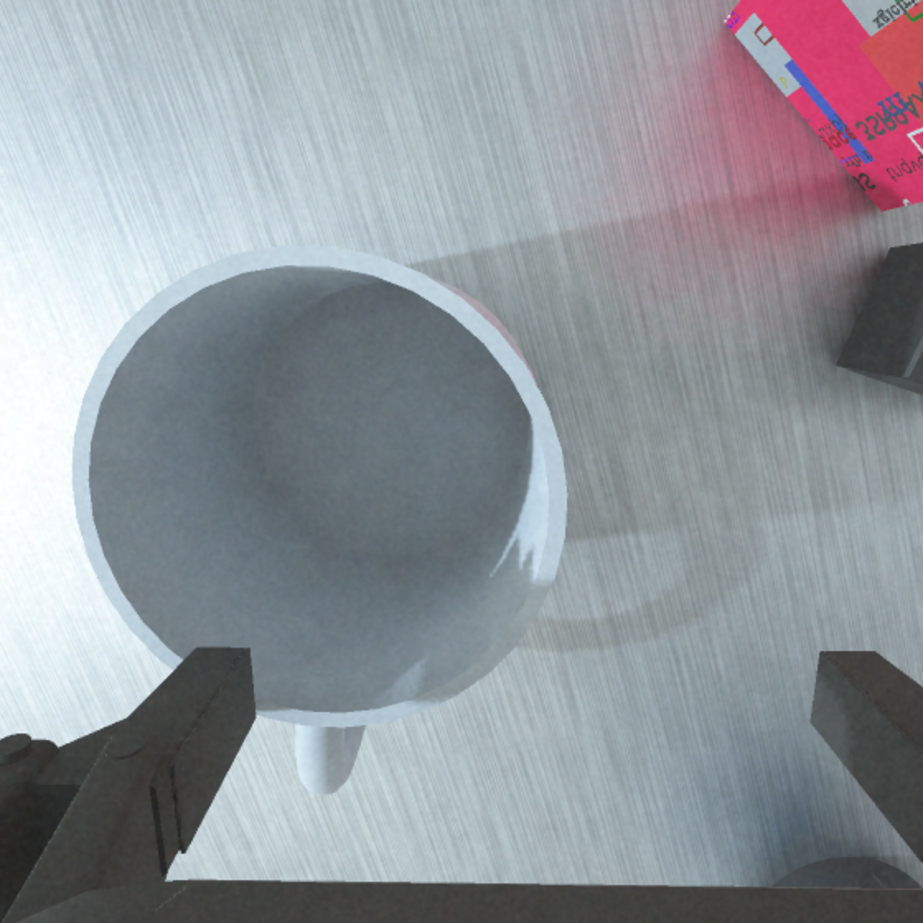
measured fingertip distance to pixel <386, 795> - 131 mm.
the mug at <322, 487> depth value - 192 mm.
forward reach from the jaw tips to pixel <406, 559> - 75 mm.
gripper lateral delta to pixel <633, 772> - 41 mm to the right.
the mug at <322, 487> left-right offset from the jaws - 54 mm to the left.
pixel <633, 772> depth (from camera) - 212 mm.
Vertical fingertip aim correction toward the mug at <322, 487> (wrist cam) - Up.
